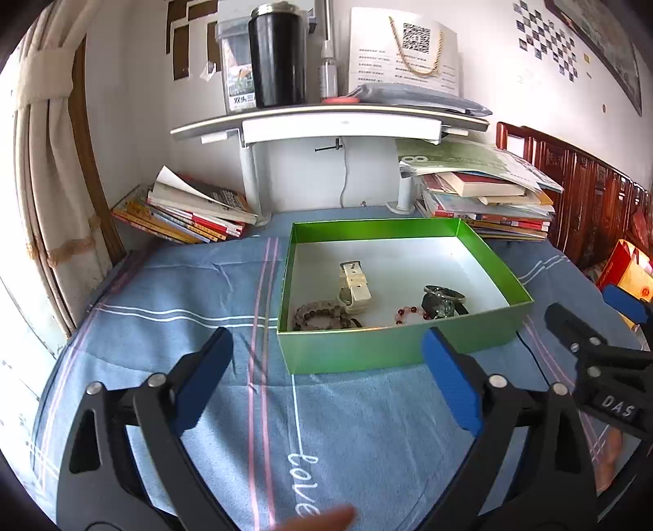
Can you tell how far the spot at pixel x=445, y=71 is from the camera? Reply in plain English.
The camera is separated from the spot at pixel x=445, y=71 by 35 cm.
Can you tell how far the spot at pixel x=152, y=95 is from the camera? Reply in plain English.
The camera is separated from the spot at pixel x=152, y=95 by 40 cm.
Can you tell how far the spot at pixel x=127, y=314 is from the camera? Reply in plain English.
The camera is separated from the spot at pixel x=127, y=314 by 31 cm.
